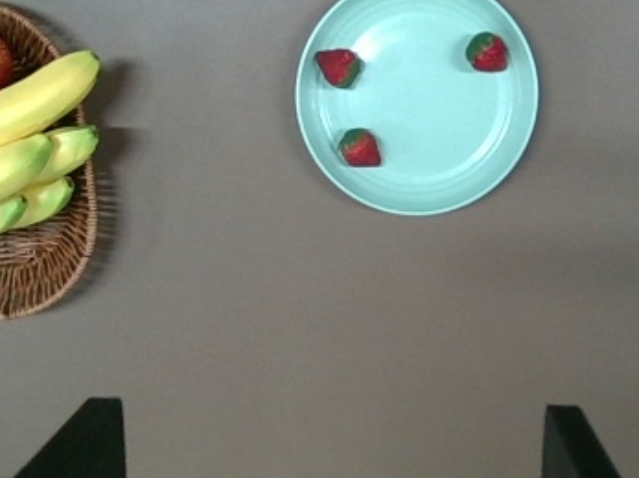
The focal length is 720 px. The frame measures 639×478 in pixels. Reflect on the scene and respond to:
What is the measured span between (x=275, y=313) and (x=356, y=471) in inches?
6.80

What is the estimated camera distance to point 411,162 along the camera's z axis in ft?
1.988

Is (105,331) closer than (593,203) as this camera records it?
No

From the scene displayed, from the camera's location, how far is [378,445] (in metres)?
0.685

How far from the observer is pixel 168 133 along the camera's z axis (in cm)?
63.3

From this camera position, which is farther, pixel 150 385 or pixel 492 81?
pixel 150 385

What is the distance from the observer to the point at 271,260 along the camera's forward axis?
651mm

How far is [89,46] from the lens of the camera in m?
0.622

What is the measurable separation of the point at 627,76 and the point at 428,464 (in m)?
0.397

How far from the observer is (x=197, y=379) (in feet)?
2.263

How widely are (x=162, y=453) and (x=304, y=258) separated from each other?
0.240 meters

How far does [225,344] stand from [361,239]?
162mm

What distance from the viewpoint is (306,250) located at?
64.5cm

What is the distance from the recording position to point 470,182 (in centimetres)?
59.4

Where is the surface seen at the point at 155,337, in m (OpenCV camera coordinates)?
(-0.150, 0.090, 0.684)

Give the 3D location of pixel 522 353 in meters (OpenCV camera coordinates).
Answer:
(0.184, 0.104, 0.644)

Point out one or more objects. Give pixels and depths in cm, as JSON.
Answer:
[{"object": "plate", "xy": [420, 107], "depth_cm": 59.5}, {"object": "berries", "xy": [337, 65], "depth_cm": 57.0}]

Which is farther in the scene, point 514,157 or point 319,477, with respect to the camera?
point 319,477
